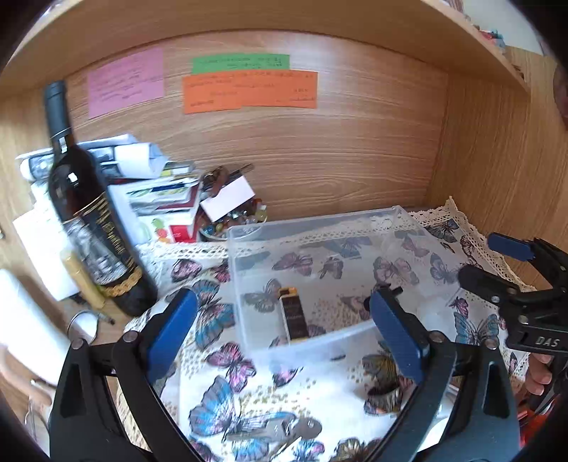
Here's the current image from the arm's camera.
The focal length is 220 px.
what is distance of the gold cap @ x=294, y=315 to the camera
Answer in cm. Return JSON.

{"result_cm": 22.7}

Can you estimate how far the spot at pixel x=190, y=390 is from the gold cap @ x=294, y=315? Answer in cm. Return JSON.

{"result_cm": 14.0}

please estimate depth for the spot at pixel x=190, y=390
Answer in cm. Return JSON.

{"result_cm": 15.6}

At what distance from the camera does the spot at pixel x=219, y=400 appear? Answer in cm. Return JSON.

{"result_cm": 15.2}

